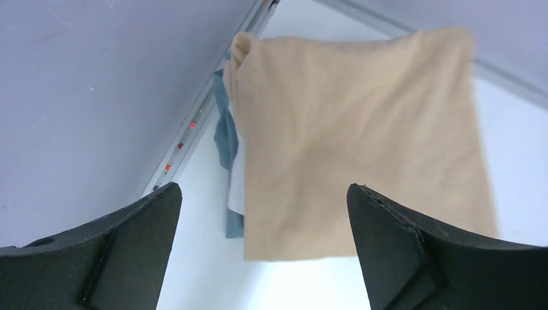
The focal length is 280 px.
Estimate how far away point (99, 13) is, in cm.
21.3
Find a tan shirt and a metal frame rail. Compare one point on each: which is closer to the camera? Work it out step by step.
Tan shirt: at (361, 143), depth ≈ 27.6 cm
Metal frame rail: at (210, 97), depth ≈ 42.3 cm
Compare the depths: 27.6 < 42.3
Closer: tan shirt
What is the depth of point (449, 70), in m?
0.278
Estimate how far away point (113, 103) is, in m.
0.282
